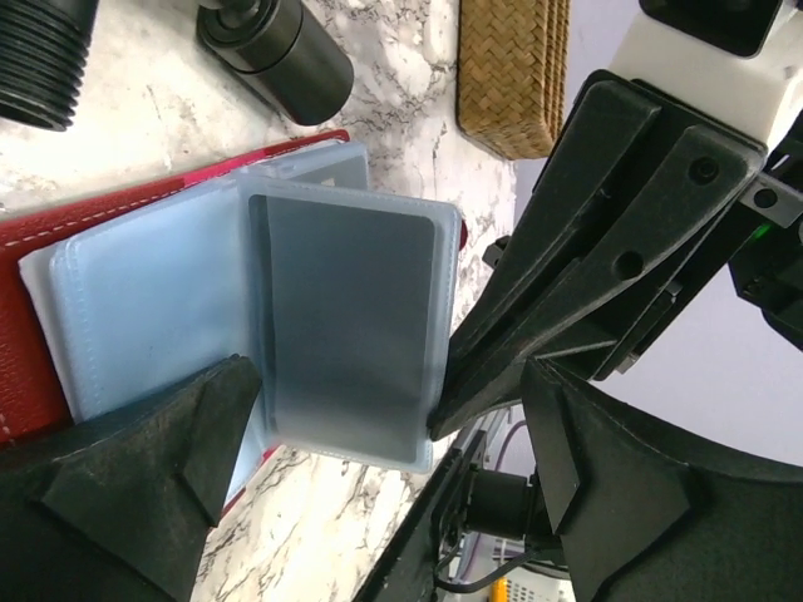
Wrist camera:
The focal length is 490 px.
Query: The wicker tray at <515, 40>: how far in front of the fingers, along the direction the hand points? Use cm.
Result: 28.3 centimetres
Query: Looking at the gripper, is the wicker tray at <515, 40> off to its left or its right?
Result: Right
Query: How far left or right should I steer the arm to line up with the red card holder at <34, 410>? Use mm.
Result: 66 millimetres left
